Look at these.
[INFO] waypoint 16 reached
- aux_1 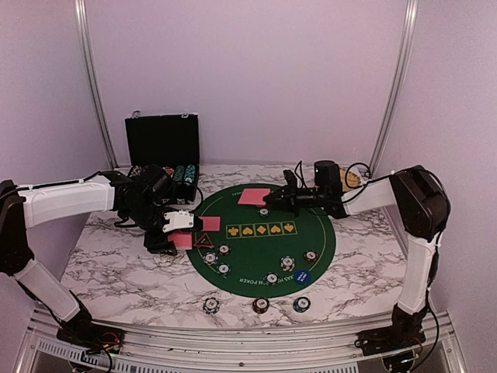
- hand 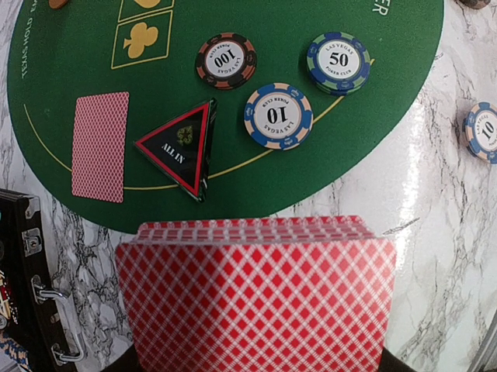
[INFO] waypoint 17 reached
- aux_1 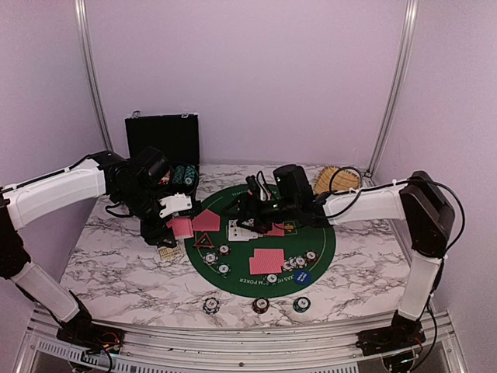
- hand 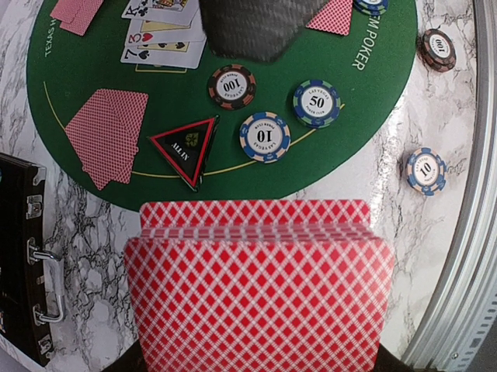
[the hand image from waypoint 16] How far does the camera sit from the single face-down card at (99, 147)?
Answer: Close to 18.8 centimetres.
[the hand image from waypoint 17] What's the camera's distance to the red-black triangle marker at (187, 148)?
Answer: 21.3 centimetres or so.
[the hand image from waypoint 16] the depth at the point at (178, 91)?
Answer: 17.1 centimetres or so.
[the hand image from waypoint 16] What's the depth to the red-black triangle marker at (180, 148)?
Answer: About 16.5 centimetres.
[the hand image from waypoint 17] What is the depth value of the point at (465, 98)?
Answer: Roughly 19.8 centimetres from the viewpoint.
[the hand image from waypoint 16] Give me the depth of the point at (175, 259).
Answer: The depth is 5.2 centimetres.
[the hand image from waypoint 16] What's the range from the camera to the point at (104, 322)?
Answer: Somewhere near 21.7 centimetres.
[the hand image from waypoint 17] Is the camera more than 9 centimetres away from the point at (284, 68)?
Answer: yes
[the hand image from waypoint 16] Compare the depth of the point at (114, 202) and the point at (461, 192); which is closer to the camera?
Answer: It looks like the point at (461, 192) is nearer.
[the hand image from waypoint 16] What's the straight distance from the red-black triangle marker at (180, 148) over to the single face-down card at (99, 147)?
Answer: Roughly 8.3 centimetres.
